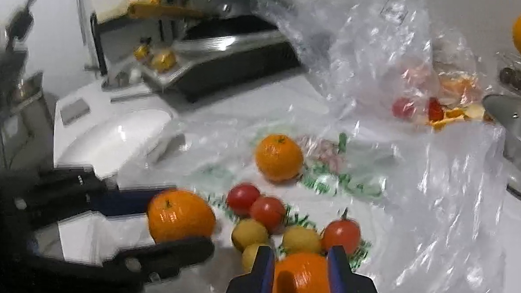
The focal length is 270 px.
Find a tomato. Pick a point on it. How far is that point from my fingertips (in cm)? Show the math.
Where the fingertips would meet: pixel (301, 257), depth ≈ 12.9 cm
Tomato: pixel (240, 198), depth ≈ 21.7 cm
Forward = object depth − fingertip depth = 21.7 − 12.9 = 8.8 cm
Right of the fingertips ≈ -4.8 cm
Down from the fingertips ≈ -2.3 cm
Total distance = √(forward² + right² + down²) = √(8.8² + (-4.8)² + (-2.3)²) = 10.3 cm
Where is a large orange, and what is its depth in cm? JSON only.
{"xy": [179, 214], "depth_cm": 13.8}
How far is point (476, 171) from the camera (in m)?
0.127
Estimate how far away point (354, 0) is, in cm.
29.5
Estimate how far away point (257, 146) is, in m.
0.258
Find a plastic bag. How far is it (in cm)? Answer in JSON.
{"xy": [423, 198], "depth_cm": 16.5}
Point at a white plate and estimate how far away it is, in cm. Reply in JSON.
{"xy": [105, 146], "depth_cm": 32.2}
